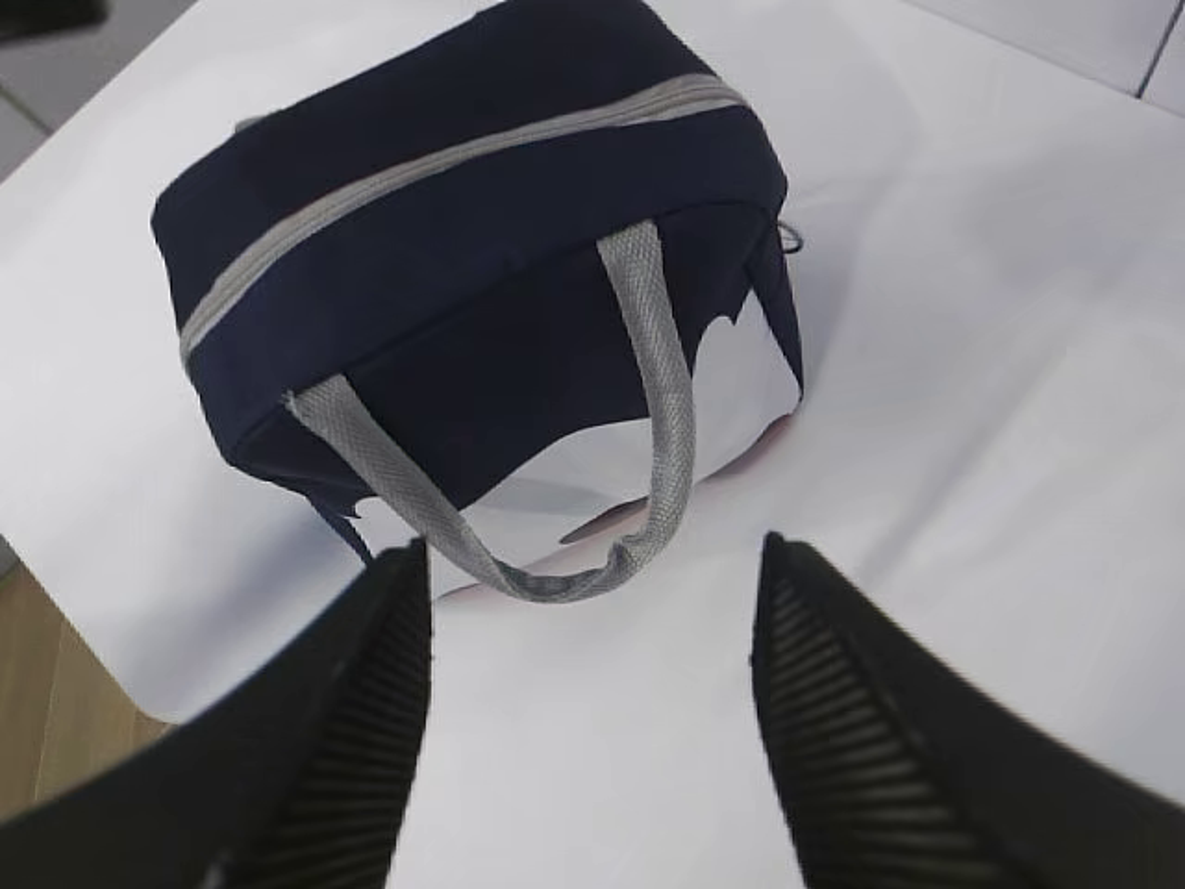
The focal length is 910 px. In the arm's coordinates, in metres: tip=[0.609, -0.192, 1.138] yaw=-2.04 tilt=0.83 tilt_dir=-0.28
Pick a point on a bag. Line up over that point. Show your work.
Bag: pixel (458, 267)
Spot straight below the gripper: (716, 726)
Error right in the image: about -0.060 m
Error up in the image: about 0.125 m
Image right, in the arm's axes = (cos(yaw), sin(yaw)) = (cos(-2.04), sin(-2.04)) = (-0.452, -0.892)
Image up, in the arm's axes = (-sin(yaw), cos(yaw)) = (0.892, -0.452)
Move = error right * image right + error up * image up = -0.060 * (-0.452, -0.892) + 0.125 * (0.892, -0.452) = (0.139, -0.003) m
Goal = tip + move = (0.609, -0.192) + (0.139, -0.003) = (0.748, -0.195) m
Length of the move = sqrt(0.139^2 + (-0.003)^2) = 0.139 m
Lined up to begin with (within 0.02 m)? 0.139 >= 0.02, so no
